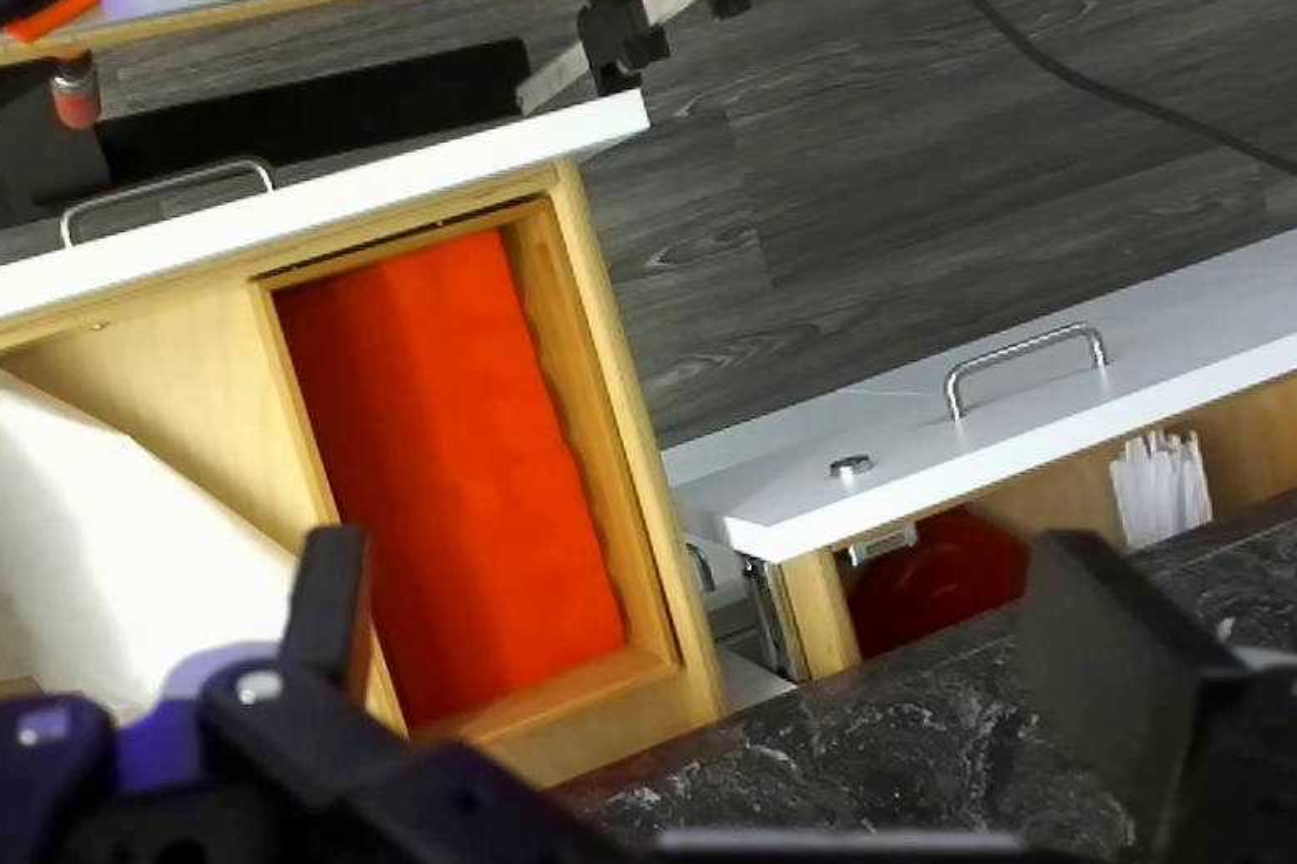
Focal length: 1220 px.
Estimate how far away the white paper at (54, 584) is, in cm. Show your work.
Actual size ≈ 13.5 cm
Edges: (5, 677), (132, 442)
Size in the image = √((132 − 5)² + (677 − 442)²) = 267 px
Depth = focal length × actual size ÷ size in the image = 1220 × 13.5 ÷ 267 = 61.7 cm
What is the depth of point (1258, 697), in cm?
11.7
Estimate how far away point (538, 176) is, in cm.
60.2
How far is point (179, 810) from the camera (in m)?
0.112
